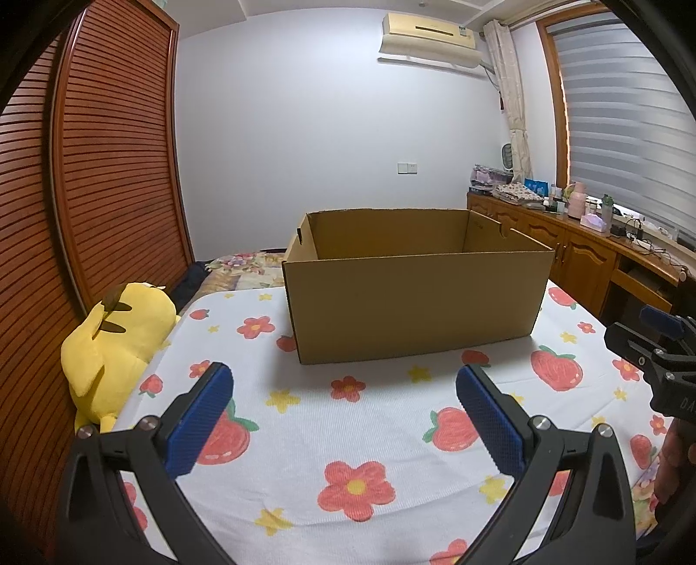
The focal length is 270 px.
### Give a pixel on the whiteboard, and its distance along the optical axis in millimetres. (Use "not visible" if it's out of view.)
not visible

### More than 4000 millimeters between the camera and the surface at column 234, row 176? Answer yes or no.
no

